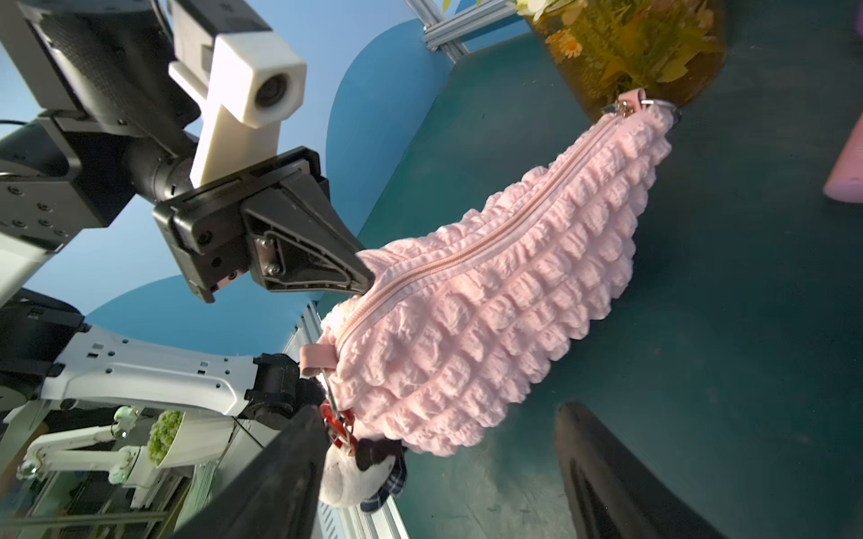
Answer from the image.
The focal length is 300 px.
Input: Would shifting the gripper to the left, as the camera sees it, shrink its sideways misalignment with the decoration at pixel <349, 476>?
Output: yes
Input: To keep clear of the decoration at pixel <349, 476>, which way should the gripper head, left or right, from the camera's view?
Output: right
